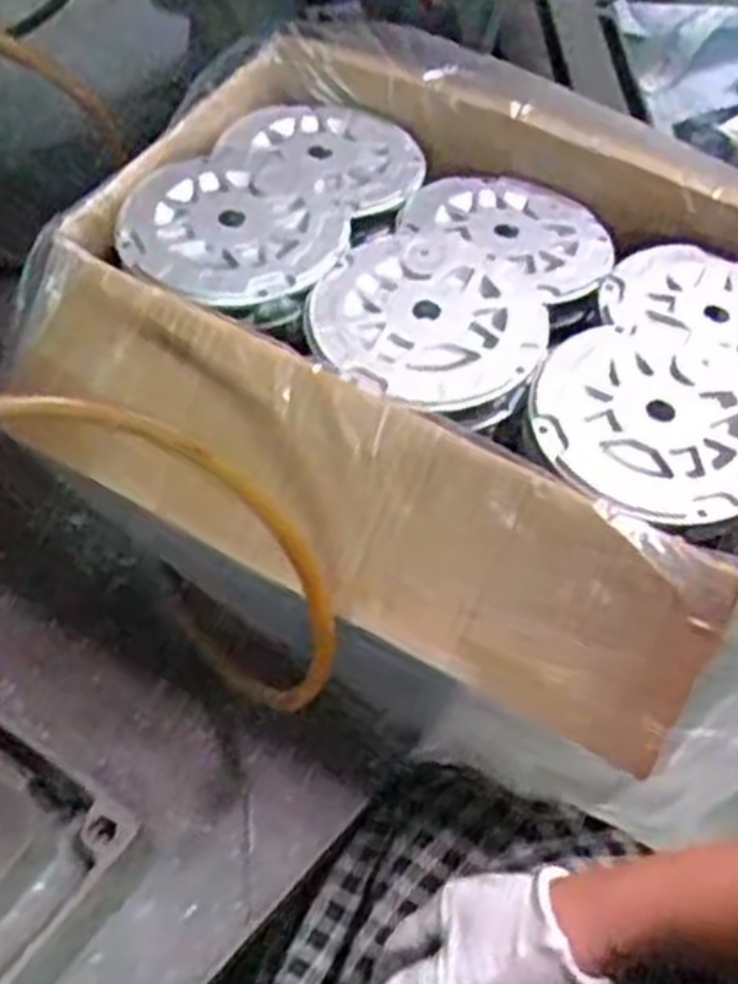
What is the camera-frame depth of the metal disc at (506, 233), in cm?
71.1
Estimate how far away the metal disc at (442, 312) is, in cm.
64.4
